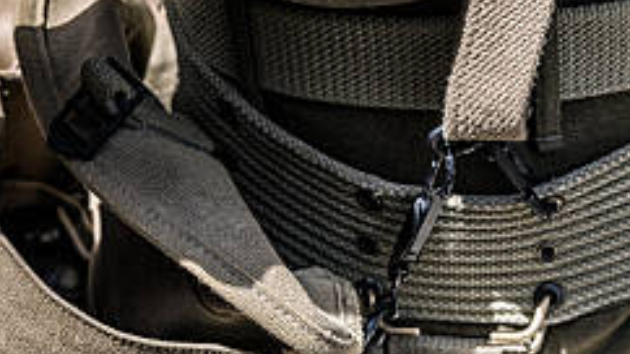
- dist the field gear strap at (600, 199) to pixel (42, 79)?
- 24.8 centimeters
- what depth is pixel (576, 175) at
- 119.3 centimeters
- For this image, determine the depth of the field gear strap at (600, 199).
- 120.6 centimeters
